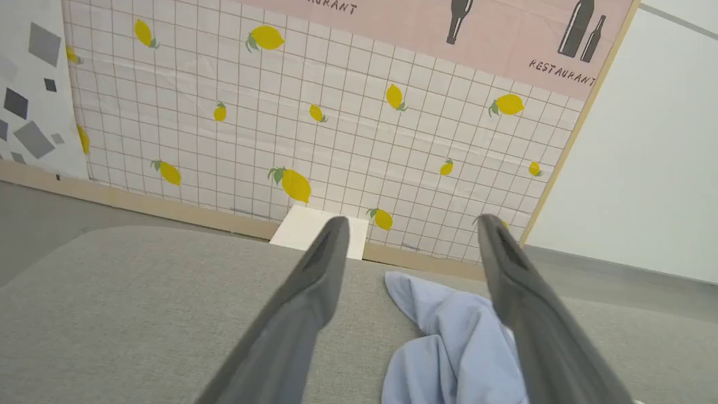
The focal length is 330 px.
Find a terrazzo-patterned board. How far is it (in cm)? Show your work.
Position in the image: (296, 112)
Endpoints: (71, 69), (545, 183)
Apparent size = √((545 - 71)² + (183 - 69)²) = 488 px
Real size ≈ 125.5 cm
Distance = focal length · real size / apparent size = 330 · 125.5 / 488 = 84.9 cm
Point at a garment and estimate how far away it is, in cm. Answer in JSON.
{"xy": [455, 402], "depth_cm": 27.7}
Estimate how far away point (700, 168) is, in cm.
113.3
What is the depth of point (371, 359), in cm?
30.8
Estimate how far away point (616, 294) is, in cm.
122.3
